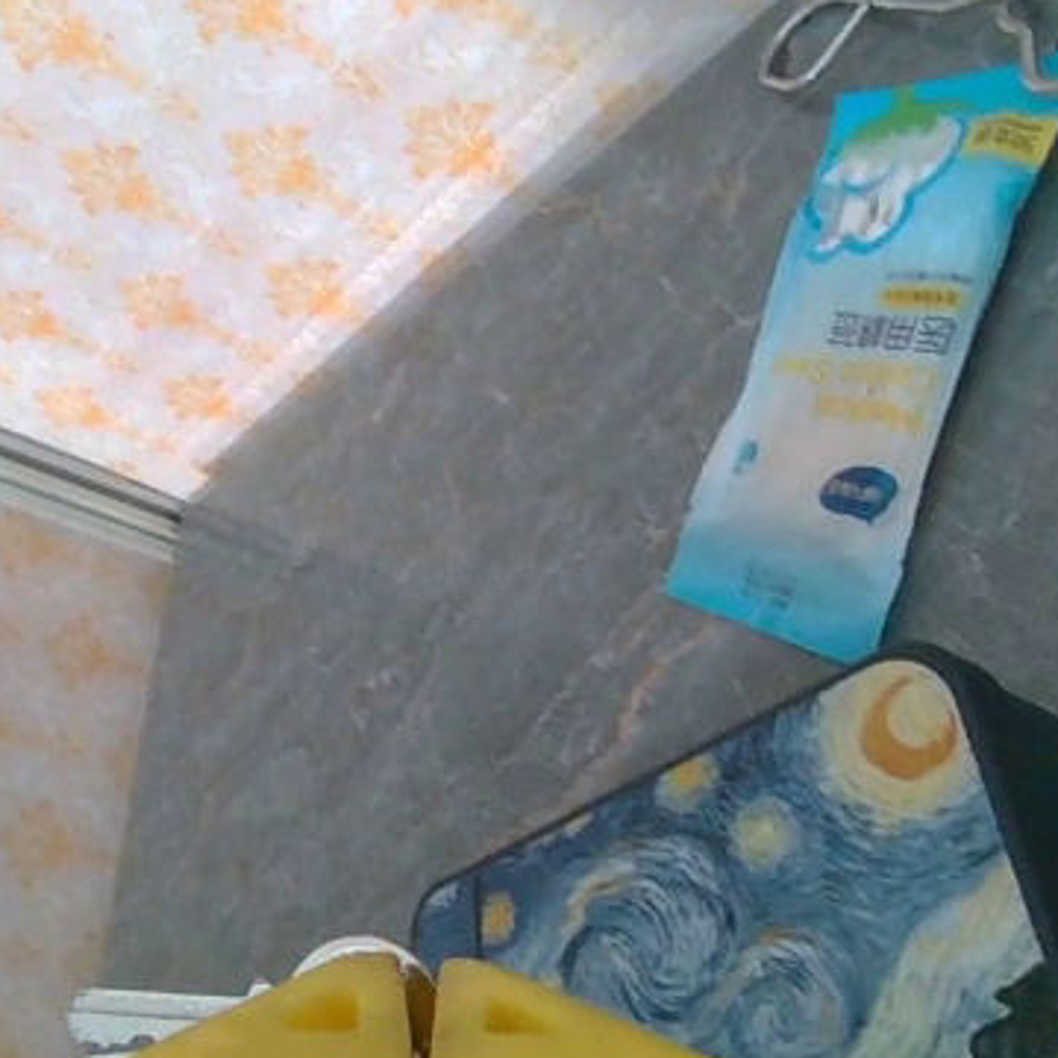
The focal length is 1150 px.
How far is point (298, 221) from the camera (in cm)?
63.2
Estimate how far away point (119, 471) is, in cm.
87.3
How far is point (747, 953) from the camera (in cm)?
22.8
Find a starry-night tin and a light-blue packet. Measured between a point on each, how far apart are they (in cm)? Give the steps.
Starry-night tin: at (803, 921), depth ≈ 22.1 cm
Light-blue packet: at (862, 333), depth ≈ 33.9 cm
Offset across the image ≈ 15.0 cm
Depth offset = 33.9 - 22.1 = 11.8 cm
Total distance = √(offset across the image² + depth offset²) = √(15.0² + 11.8²) = 19.1 cm
